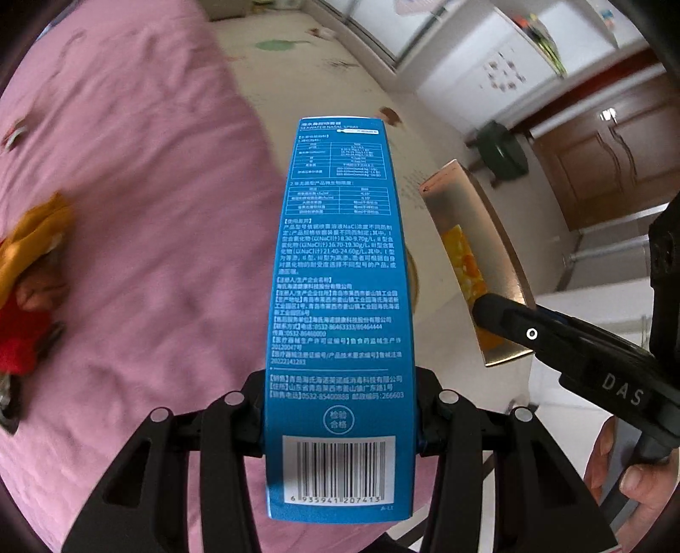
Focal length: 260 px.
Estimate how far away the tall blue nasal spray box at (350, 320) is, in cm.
8.1
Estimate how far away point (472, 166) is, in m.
1.157
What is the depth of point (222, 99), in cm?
23.5
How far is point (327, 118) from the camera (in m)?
0.118
